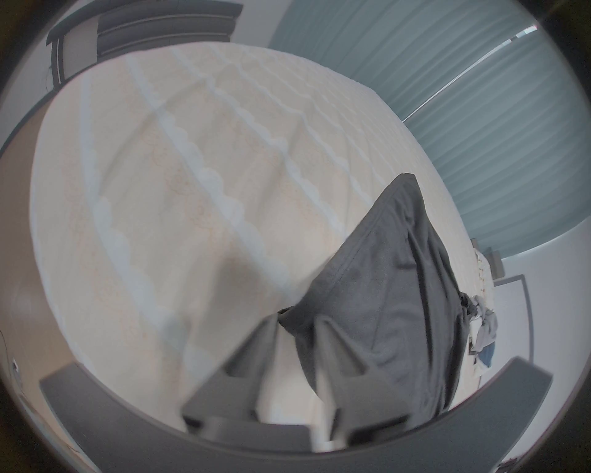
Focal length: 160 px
[request] What's the distance from my viewpoint to the surface at [389, 346], in cm?
[reply] 12.2
[request] ok so the surface at [234, 163] and the surface at [158, 189], which one is further away from the camera in this shot
[reply] surface at [234, 163]
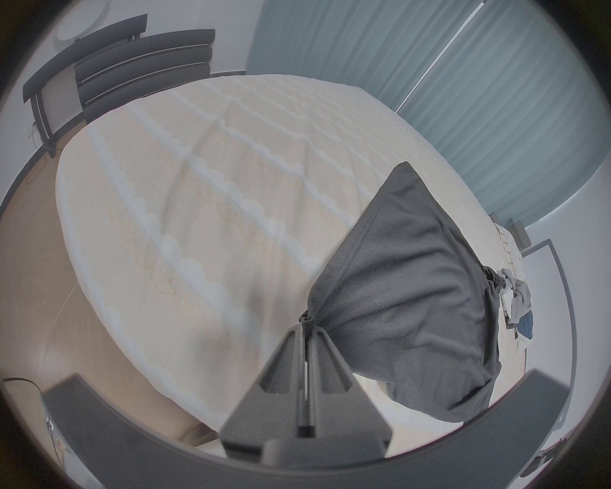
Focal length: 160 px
[request] What's the distance from my viewpoint to the surface at [387, 221], in cm?
[reply] 19.9
[request] ok so the surface at [400, 118] and the surface at [320, 220], which one is further away from the camera in this shot
[reply] surface at [400, 118]
